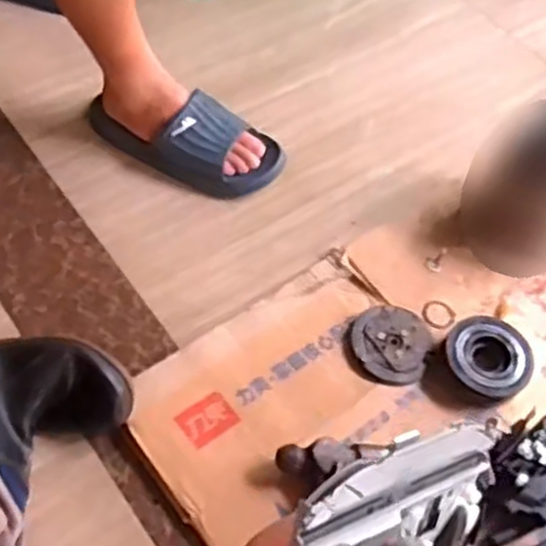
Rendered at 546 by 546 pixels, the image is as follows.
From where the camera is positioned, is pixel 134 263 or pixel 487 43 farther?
pixel 487 43

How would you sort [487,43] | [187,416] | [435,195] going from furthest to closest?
[487,43], [435,195], [187,416]

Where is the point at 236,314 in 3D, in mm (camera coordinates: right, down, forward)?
(-47, 53, 973)

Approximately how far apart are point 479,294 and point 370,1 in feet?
2.171

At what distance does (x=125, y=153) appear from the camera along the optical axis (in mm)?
1129

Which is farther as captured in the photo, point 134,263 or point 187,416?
point 134,263

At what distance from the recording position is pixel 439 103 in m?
1.256

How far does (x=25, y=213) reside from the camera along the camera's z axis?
40.58 inches

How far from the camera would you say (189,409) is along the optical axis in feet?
2.887

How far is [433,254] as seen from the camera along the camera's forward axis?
1063 mm

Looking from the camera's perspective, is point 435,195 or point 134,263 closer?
point 134,263

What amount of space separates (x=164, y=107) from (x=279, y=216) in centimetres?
22.8

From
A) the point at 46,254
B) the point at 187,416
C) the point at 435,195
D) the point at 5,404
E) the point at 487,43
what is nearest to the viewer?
the point at 5,404

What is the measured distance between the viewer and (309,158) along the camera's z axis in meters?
1.143

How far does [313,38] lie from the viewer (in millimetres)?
1331

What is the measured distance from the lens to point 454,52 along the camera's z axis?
4.418 feet

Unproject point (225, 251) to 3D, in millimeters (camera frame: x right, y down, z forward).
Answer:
(-65, -29, 1036)

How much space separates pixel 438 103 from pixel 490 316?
1.379ft

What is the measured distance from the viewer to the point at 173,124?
3.474 feet

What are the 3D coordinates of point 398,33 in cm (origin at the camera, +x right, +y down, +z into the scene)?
(21.8, -41.7, 136.2)

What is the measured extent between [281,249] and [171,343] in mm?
204

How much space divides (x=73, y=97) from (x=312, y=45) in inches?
16.44

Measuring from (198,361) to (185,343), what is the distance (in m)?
0.040
